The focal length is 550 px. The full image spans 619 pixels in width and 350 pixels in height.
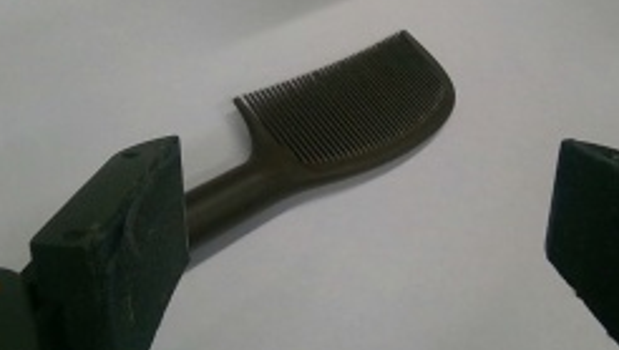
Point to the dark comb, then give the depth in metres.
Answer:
[351,117], 0.230 metres

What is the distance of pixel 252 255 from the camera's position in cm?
19.4

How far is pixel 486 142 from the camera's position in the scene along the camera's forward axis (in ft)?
0.838

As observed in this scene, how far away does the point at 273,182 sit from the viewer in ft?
0.639

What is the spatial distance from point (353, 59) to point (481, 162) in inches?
2.96

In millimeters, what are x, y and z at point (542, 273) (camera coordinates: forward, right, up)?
(233, 99, -42)

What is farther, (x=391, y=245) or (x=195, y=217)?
(x=391, y=245)

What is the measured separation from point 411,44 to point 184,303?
0.535 ft

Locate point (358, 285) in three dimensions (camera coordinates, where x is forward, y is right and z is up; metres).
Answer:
(0.202, 0.018, -0.041)

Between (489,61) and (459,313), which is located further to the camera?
(489,61)

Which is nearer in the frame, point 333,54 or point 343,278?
point 343,278

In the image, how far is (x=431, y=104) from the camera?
9.85 inches

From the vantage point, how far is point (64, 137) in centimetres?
19.0

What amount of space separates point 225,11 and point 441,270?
0.469 ft

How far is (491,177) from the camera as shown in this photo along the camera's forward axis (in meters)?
0.247

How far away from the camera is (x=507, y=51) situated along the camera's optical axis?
29.0 centimetres

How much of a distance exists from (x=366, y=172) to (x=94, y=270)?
0.165m

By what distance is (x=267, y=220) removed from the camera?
202mm
